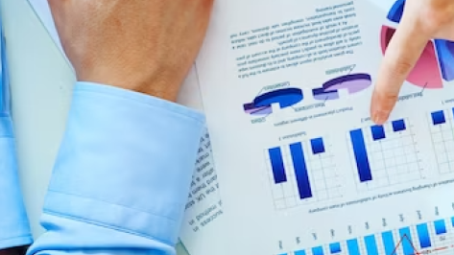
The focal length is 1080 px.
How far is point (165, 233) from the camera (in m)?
0.645
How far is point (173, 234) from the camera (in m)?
0.649
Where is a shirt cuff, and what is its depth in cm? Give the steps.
Position in the image: (125, 161)
Endpoints: (123, 230), (129, 92)
Span in pixels = sqrt((129 - 123)**2 + (230 - 92)**2) = 138 px
Actual span ~ 8.2 cm
Depth = focal length * actual span / span in pixels = 1080 * 8.2 / 138 = 64.2 cm
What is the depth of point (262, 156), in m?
0.672
